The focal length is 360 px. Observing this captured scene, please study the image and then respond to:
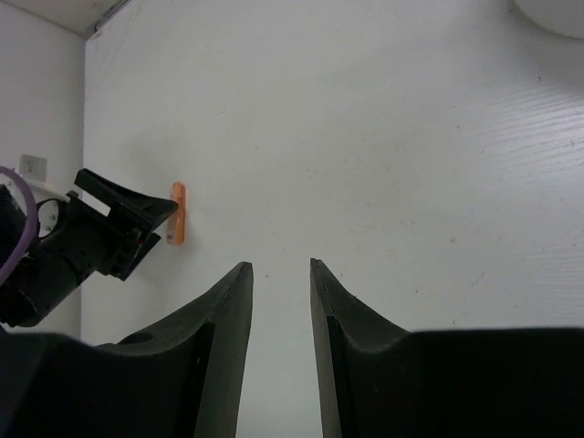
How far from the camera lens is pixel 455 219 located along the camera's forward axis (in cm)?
28.2

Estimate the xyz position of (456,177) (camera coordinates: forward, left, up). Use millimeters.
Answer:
(283, -129, 35)

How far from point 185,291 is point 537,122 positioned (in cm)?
42.1

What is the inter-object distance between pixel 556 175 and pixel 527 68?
81 millimetres

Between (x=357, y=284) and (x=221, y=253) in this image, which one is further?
(x=221, y=253)

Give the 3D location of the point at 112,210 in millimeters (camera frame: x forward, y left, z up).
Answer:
(392, 198, 12)

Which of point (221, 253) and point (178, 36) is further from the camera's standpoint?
point (178, 36)

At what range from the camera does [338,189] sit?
1.138 feet

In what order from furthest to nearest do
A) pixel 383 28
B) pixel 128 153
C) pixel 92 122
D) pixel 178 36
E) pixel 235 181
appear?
pixel 92 122 > pixel 128 153 > pixel 178 36 > pixel 235 181 > pixel 383 28

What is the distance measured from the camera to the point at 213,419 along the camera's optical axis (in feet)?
0.261

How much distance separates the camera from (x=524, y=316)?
25.1 centimetres

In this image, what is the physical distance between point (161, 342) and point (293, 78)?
1.203 feet

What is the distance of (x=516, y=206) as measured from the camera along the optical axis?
258 mm

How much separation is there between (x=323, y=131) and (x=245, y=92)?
12.9 centimetres

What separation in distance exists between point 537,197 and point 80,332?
74.6 cm

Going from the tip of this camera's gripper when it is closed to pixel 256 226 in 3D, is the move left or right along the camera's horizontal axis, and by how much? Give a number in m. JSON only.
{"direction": "left", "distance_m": 0.036}

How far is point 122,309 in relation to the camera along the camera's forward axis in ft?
1.866

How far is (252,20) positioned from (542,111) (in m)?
0.333

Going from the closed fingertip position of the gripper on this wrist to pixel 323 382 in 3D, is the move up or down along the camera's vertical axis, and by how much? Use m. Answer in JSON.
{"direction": "down", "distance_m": 0.020}

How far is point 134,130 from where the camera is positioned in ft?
1.908

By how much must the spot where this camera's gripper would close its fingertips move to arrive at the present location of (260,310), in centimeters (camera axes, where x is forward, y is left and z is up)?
(24.8, 3.1, -7.9)

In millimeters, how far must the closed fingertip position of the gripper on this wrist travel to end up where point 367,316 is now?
66

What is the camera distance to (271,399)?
38.1cm

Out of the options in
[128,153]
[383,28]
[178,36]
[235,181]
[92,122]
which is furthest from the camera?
[92,122]

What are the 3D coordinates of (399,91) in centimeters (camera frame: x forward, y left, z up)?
(31.6, -9.3, 11.4)

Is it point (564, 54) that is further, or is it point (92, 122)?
point (92, 122)

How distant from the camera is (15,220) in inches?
11.59
